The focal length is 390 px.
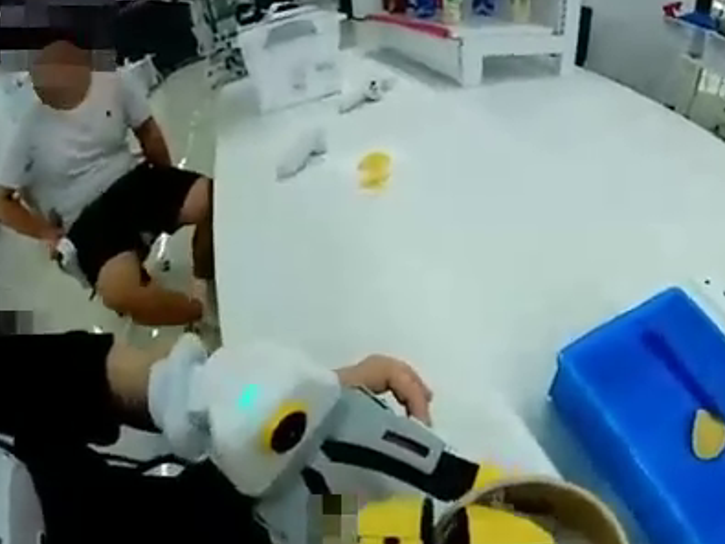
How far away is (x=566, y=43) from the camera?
889 mm

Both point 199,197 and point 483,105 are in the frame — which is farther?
point 199,197

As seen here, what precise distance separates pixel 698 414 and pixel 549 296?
0.701 feet

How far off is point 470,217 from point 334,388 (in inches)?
15.76

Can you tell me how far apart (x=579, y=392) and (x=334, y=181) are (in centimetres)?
51.6

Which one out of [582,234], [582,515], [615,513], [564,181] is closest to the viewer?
[582,515]

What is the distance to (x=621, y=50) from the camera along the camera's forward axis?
6.299 ft

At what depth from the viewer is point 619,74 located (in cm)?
202.7

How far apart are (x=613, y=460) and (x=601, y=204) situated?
0.412 meters

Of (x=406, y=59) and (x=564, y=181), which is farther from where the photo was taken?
(x=406, y=59)

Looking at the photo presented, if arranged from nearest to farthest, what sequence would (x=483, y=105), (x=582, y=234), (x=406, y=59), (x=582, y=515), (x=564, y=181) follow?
(x=582, y=515) < (x=582, y=234) < (x=564, y=181) < (x=483, y=105) < (x=406, y=59)

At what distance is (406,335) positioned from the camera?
401 millimetres

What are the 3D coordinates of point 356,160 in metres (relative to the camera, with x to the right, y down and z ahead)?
(-0.015, -0.203, 0.692)

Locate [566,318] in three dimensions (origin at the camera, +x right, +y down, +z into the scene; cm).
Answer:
(21.9, 4.9, 37.4)

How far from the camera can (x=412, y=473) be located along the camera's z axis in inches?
7.10

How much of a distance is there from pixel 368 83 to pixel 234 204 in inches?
20.06

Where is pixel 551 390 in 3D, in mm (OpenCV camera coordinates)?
(166, 105, 303)

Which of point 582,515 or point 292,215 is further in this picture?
point 292,215

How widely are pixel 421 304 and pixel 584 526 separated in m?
0.323

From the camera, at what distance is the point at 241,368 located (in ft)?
0.517

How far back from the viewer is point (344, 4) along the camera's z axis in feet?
18.474

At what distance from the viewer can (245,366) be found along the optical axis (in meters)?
0.159

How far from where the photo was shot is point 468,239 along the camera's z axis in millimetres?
488
